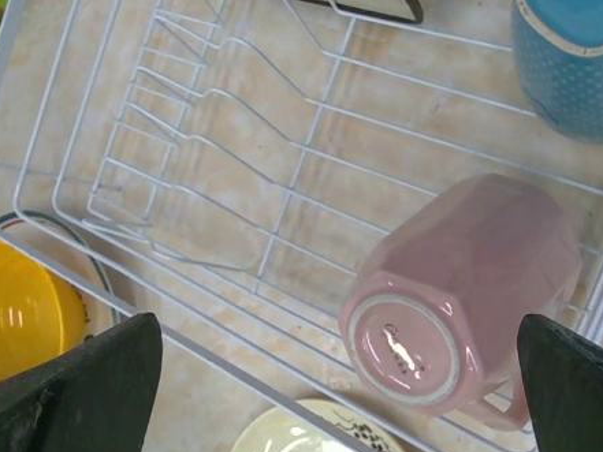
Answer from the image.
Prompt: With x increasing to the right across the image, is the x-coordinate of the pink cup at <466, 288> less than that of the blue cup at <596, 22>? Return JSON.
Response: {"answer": "yes"}

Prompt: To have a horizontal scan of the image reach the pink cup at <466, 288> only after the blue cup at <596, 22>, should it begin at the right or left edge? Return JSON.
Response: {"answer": "right"}

